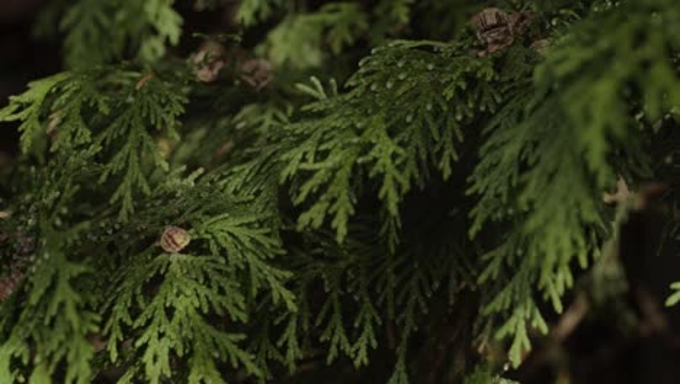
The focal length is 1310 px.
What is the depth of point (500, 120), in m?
0.28
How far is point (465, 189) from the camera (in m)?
0.32
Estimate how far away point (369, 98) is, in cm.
28.6
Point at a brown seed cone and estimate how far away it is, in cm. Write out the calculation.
Pixel: (209, 61)
Opposite edges: (201, 80), (217, 42)
Size in pixels = sqrt((217 - 201)**2 + (80 - 42)**2) = 41 px
True size ~ 1.1 cm
Distance = focal length * true size / size in pixels = 1310 * 1.1 / 41 = 35.1 cm
